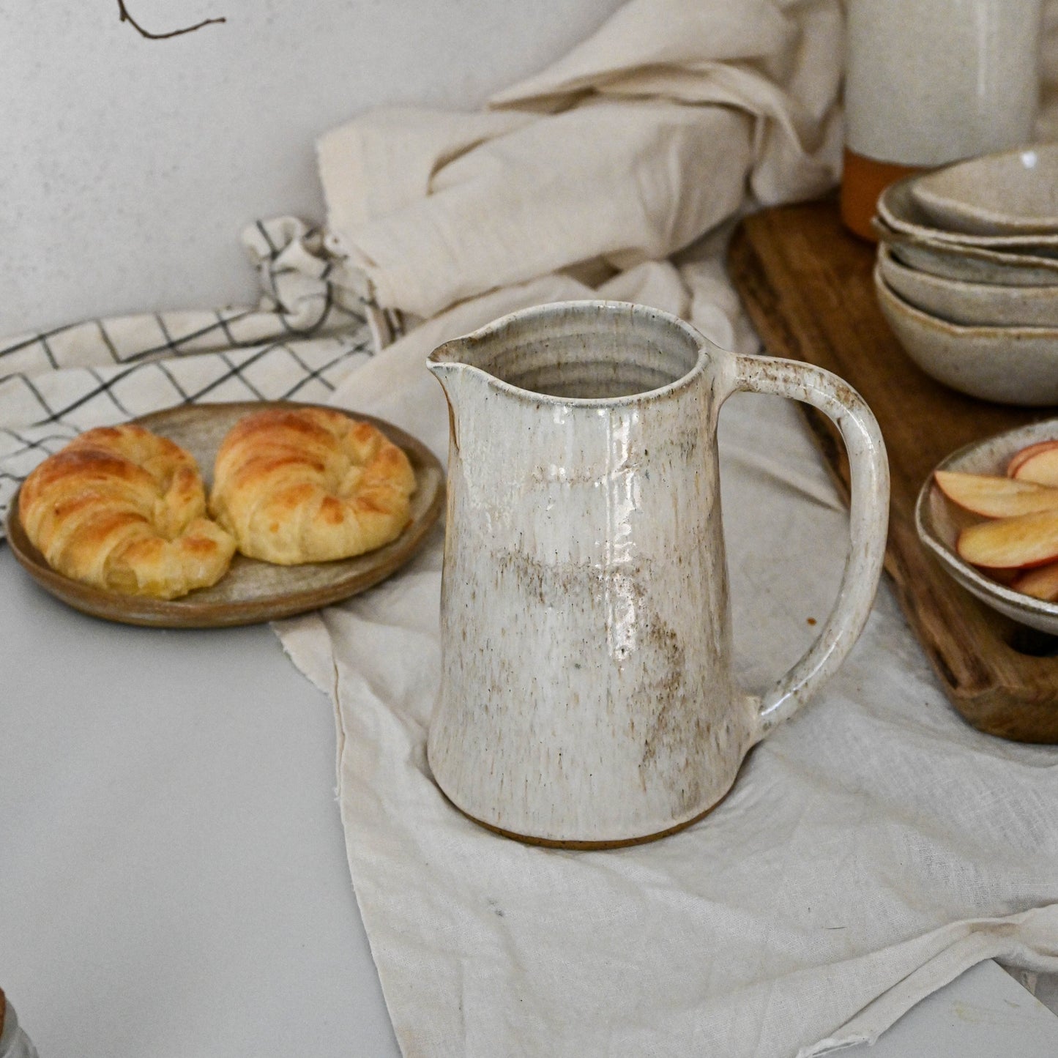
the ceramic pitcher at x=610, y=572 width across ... 15.1 centimetres
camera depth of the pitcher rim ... 74.0 centimetres
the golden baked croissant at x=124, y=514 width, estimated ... 7.0 centimetres
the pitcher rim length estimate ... 10.3 centimetres
